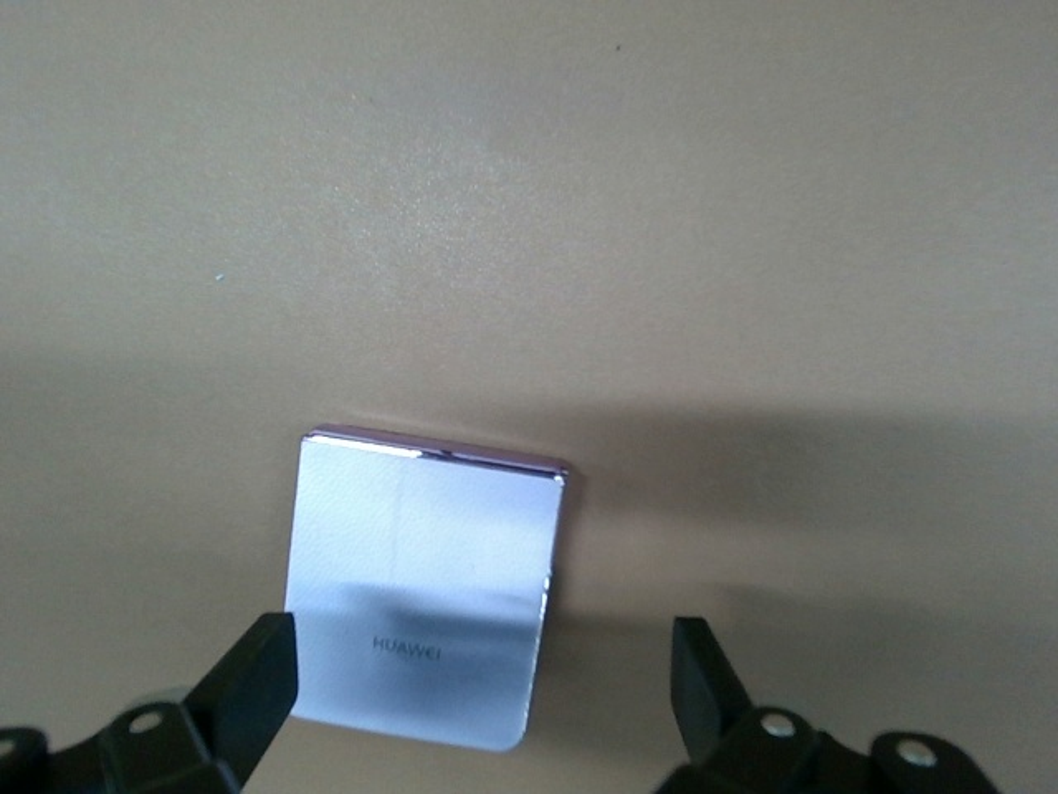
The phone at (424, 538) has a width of 7.3 cm.
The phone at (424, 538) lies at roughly 17.8 cm from the camera.
